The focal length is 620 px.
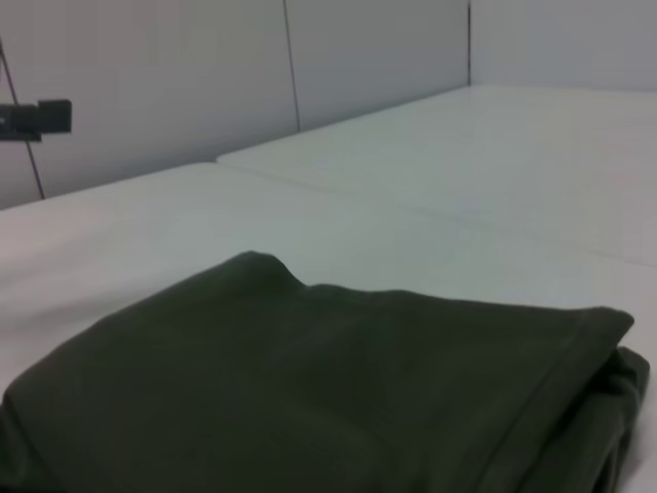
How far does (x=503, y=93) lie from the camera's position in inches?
42.29

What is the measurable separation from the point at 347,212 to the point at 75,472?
0.37m

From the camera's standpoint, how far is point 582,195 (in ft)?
1.85

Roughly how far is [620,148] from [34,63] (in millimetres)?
690

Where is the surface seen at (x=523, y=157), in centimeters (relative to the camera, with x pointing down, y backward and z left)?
(-10.3, -70.8, -21.4)

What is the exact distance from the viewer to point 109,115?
821 millimetres

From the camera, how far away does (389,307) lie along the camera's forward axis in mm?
401

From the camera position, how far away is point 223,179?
0.76 metres

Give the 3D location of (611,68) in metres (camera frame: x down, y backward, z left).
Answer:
(-0.279, -0.976, -0.430)

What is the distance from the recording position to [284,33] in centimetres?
93.6

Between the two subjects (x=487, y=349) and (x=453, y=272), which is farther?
(x=453, y=272)

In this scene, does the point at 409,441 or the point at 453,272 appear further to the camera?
the point at 453,272

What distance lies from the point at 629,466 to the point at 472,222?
0.983 ft

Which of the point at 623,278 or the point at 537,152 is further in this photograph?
the point at 537,152

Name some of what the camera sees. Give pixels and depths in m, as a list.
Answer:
- shirt (309,402): 0.313 m

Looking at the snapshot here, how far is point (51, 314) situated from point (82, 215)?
248 mm

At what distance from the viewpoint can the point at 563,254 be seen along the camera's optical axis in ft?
1.48

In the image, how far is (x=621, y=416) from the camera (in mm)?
270
